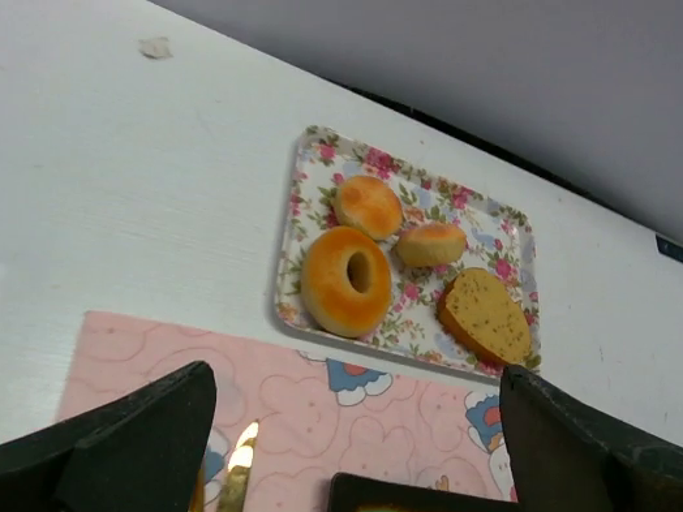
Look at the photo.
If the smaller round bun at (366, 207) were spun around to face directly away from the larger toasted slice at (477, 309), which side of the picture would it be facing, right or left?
left
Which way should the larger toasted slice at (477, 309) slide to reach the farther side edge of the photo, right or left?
left
